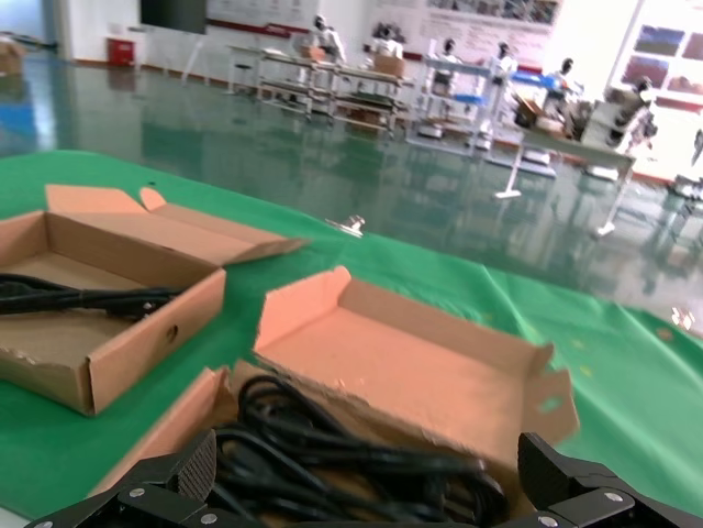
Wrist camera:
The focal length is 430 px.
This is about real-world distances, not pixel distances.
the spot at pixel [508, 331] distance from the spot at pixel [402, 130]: 5.01 meters
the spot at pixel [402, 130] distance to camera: 5.21 meters
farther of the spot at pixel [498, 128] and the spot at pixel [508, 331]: the spot at pixel [498, 128]
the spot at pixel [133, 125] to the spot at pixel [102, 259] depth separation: 3.64 meters
